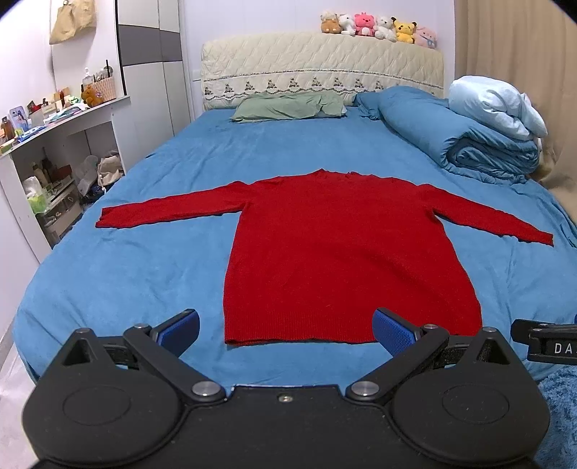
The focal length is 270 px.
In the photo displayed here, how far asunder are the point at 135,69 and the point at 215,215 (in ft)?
3.687

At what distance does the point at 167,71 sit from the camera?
133.3 cm

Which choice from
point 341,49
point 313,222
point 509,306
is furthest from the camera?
point 341,49

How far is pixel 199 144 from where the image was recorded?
3.389 ft

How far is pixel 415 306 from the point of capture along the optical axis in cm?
34.9

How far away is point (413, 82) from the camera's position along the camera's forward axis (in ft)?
4.850

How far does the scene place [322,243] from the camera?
46.8cm

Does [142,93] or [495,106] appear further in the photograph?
[142,93]

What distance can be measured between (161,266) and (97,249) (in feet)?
0.635

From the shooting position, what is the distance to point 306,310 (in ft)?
1.181

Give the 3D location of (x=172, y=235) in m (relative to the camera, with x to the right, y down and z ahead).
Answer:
(-0.239, -0.025, 0.525)

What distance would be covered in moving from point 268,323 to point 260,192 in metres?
0.381

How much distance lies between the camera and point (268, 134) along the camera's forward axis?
3.594 feet

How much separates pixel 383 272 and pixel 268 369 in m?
0.233

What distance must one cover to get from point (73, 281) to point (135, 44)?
1.295 metres

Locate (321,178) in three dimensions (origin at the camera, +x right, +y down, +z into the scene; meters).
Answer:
(0.095, -0.187, 0.705)

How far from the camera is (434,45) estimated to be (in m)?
1.350

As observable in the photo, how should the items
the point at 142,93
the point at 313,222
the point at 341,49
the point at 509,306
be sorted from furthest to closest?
the point at 341,49
the point at 142,93
the point at 313,222
the point at 509,306

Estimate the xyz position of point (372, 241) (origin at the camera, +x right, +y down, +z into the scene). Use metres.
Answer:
(0.156, -0.011, 0.468)

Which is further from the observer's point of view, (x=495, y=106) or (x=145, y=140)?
(x=145, y=140)

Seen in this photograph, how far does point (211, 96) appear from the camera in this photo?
1.627m

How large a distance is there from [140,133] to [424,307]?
1416mm

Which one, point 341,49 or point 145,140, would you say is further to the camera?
point 341,49
